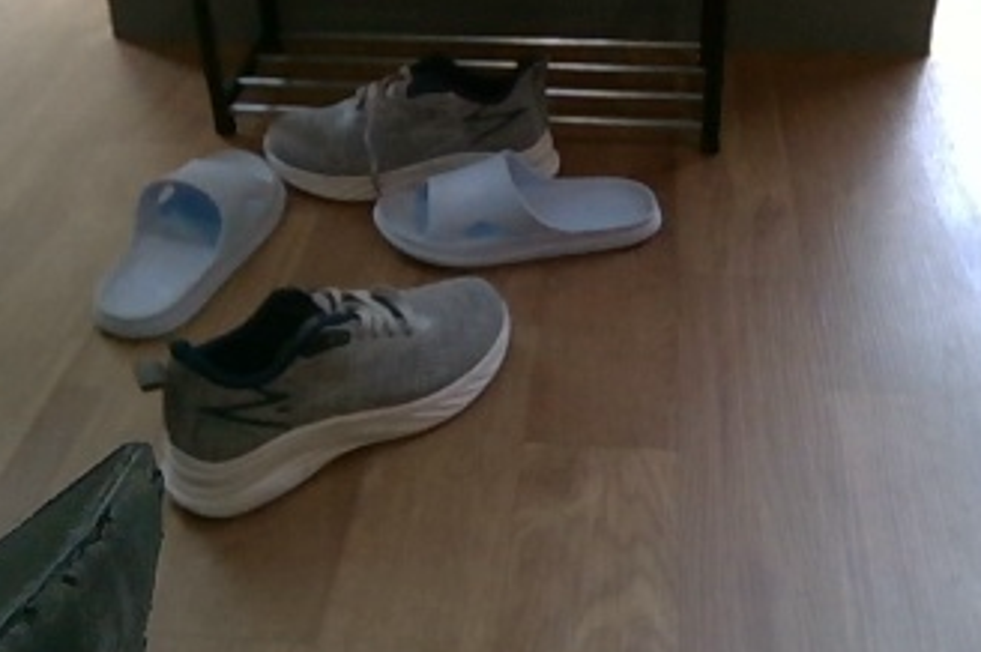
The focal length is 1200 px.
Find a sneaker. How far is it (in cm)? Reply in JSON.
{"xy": [330, 372], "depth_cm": 79.2}
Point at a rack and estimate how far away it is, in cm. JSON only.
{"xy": [614, 79], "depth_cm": 130.0}
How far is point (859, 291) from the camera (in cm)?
98.3
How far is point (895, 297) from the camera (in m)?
0.97
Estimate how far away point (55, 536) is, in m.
0.09
